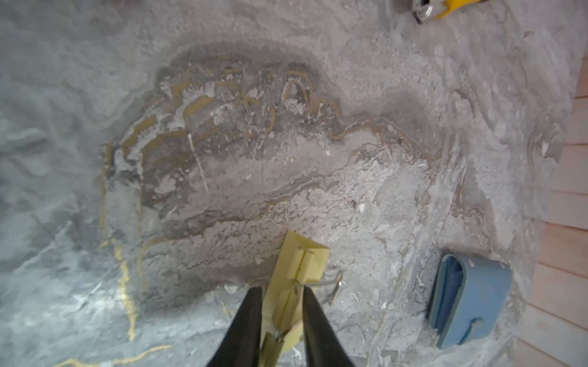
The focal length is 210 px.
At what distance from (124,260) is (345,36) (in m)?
0.153

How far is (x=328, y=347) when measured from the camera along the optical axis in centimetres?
6.5

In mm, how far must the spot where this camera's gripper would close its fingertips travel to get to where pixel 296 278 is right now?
10

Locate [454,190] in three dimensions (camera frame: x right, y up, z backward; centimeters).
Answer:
(15.8, -0.8, -18.9)

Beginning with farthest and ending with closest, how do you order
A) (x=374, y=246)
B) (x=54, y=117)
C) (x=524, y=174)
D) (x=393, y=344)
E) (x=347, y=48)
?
(x=524, y=174), (x=393, y=344), (x=374, y=246), (x=347, y=48), (x=54, y=117)

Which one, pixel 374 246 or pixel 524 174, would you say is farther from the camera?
pixel 524 174

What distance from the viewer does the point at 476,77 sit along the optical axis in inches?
7.10

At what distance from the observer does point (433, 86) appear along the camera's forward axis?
0.157m

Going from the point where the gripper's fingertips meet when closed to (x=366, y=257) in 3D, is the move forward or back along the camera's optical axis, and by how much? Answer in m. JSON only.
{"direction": "forward", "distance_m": 0.056}

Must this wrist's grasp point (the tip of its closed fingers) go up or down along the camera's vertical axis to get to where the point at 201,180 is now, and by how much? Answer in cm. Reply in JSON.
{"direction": "up", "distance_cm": 5.1}

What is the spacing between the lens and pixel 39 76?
0.227 feet

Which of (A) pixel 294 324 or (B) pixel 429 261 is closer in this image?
(A) pixel 294 324

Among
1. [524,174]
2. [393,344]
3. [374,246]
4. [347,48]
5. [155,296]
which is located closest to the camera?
[155,296]

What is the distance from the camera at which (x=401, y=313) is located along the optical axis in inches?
7.08

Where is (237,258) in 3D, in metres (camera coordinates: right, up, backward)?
(-0.024, -0.038, -0.108)

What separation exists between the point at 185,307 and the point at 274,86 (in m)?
0.111

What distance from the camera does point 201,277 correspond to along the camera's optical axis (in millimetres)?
101

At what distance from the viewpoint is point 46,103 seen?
7.1 cm

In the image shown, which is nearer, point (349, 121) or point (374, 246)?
point (349, 121)

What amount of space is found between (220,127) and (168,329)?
0.093m

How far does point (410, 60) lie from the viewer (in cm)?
14.3

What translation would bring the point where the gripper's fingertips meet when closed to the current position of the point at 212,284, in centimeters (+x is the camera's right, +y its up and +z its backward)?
(-3.6, 0.2, -0.9)

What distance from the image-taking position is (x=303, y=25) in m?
0.106

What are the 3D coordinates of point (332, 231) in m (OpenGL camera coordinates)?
(0.033, -0.031, -0.134)

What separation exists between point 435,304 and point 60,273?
0.266 meters

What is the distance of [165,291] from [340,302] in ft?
0.368

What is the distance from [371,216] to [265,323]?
95 mm
